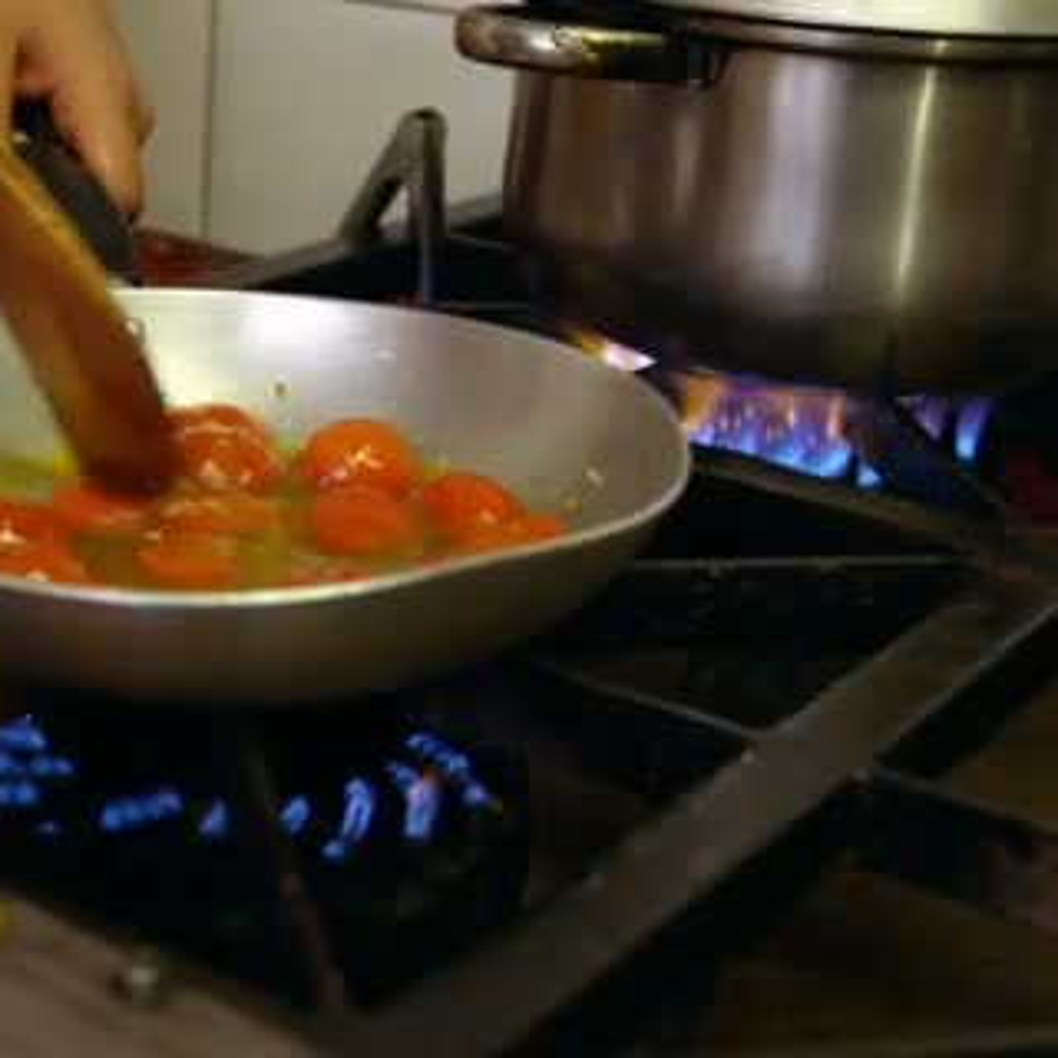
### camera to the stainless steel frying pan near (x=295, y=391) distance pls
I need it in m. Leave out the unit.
1.031

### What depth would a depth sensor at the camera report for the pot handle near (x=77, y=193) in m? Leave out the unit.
1.041

